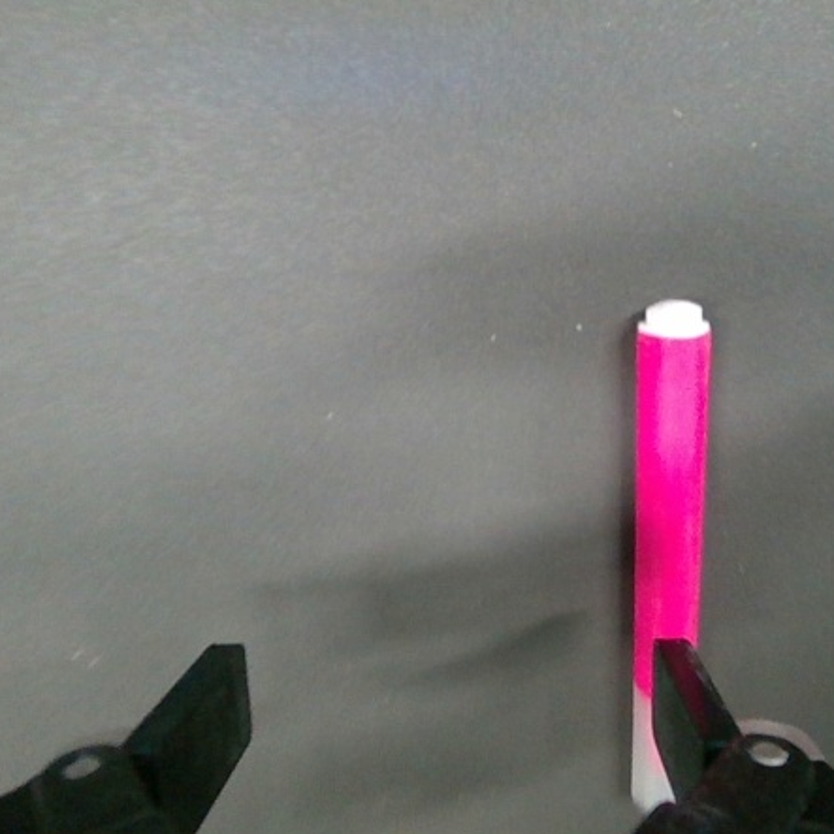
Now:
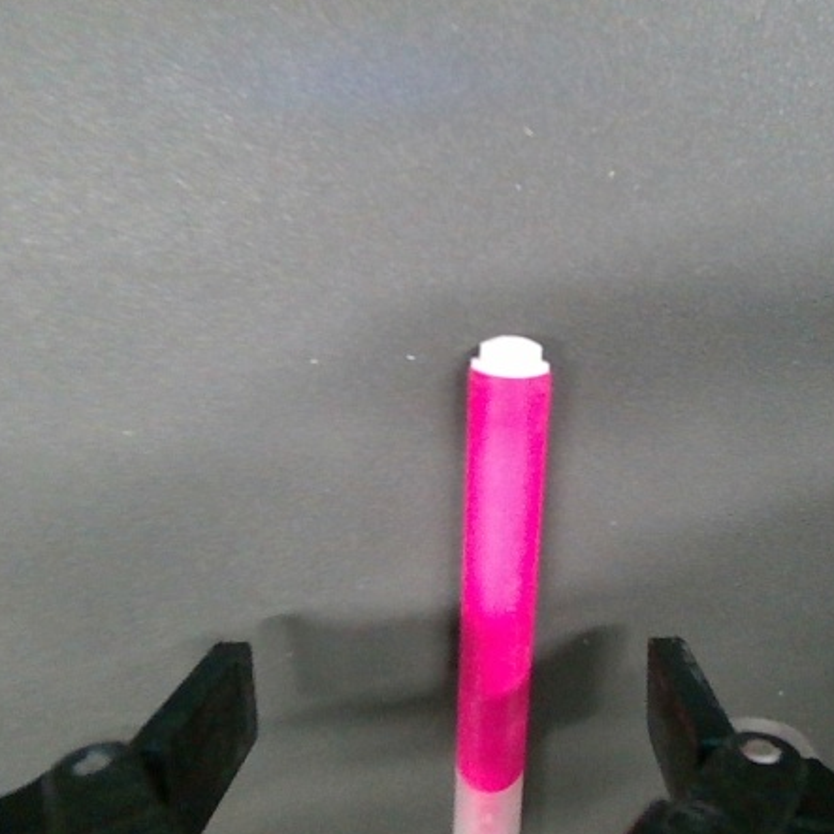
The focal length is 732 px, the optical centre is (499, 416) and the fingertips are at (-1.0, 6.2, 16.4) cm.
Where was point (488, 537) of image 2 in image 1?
[661, 479]
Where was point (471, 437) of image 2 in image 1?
[642, 394]
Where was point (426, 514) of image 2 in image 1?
[595, 469]
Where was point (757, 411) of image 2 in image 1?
out of view
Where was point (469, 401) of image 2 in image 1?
[638, 362]
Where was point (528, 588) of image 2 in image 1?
[694, 520]
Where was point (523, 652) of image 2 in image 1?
[695, 582]
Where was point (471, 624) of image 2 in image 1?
[644, 553]
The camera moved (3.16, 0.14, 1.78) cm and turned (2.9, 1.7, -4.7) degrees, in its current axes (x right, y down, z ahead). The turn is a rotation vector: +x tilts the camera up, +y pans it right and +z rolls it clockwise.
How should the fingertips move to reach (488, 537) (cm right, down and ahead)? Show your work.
In image 1: (661, 479)
Lens distortion: small
Without the rotation = (661, 479) rotated by (-2.9, -1.7, 4.7) degrees = (632, 528)
Disparity in x = 632 - 488 = 144 px
Pixels from centre = 632 - 499 = 133 px
Depth = (focal length * move right - pixels from centre * move ahead) / disparity = (732 * 3.16 - 133 * 1.78) / 144 = (2313.12 - 236.74) / 144 = 2076.38 / 144 = 14.4 cm
Right of the camera = (x - centre x) * depth / focal length = (488 - 499) * 14.4 / 732 = -0.2 cm
Down from the camera = (y - centre y) * depth / focal length = (537 - 416) * 14.4 / 732 = 2.4 cm
From the fingertips = (right, down, depth) - fingertips = (-0.2, 2.4, 14.4) - (-1.0, 6.2, 16.4) = (0.8, -3.8, -2.0) cm
Between the fingers? no
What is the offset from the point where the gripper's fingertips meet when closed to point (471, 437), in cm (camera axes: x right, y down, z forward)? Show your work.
In image 1: (642, 394)
Lens distortion: small
Without the rotation = (642, 394) rotated by (-2.9, -1.7, 4.7) degrees = (619, 442)
Disparity in x = 619 - 471 = 148 px
Pixels from centre = 619 - 499 = 120 px
Depth = (focal length * move right - pixels from centre * move ahead) / disparity = (732 * 3.16 - 120 * 1.78) / 148 = (2313.12 - 213.6) / 148 = 2099.52 / 148 = 14.2 cm
Right of the camera = (x - centre x) * depth / focal length = (471 - 499) * 14.2 / 732 = -0.5 cm
Down from the camera = (y - centre y) * depth / focal length = (437 - 416) * 14.2 / 732 = 0.4 cm
From the fingertips = (right, down, depth) - fingertips = (-0.5, 0.4, 14.2) - (-1.0, 6.2, 16.4) = (0.5, -5.8, -2.2) cm
Between the fingers? no
